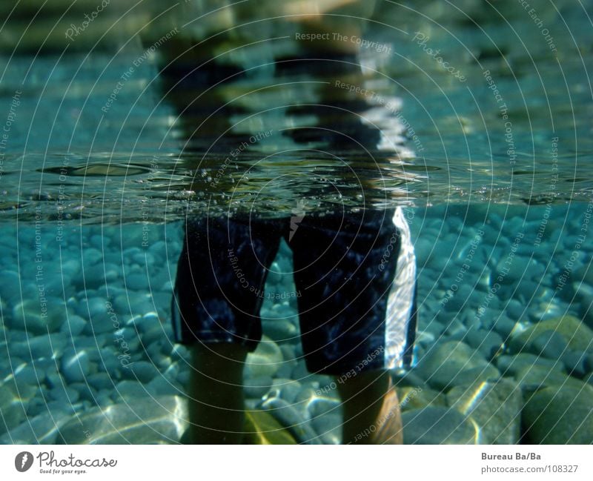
> please estimate depth for point (528,25)
[cm] Number only.
83.1
> Camera-to-pebble at (128,425) range? [cm] Number only.
119.4
> In this picture, how far from the camera is point (349,408)? [cm] Number only.
103.4
> Depth reading at point (157,67)? [cm] Number only.
85.4
